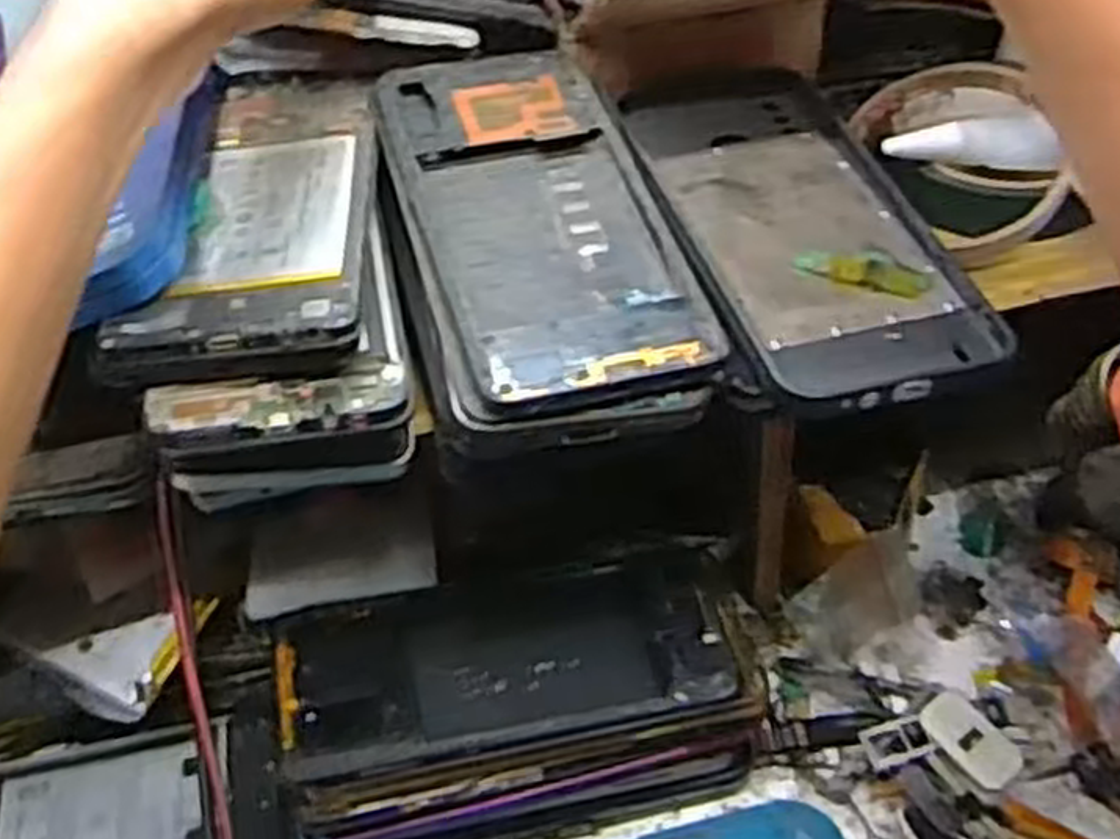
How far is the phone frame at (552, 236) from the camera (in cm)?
37.7
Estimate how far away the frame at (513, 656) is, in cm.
41.8
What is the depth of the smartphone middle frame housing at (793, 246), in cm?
40.4
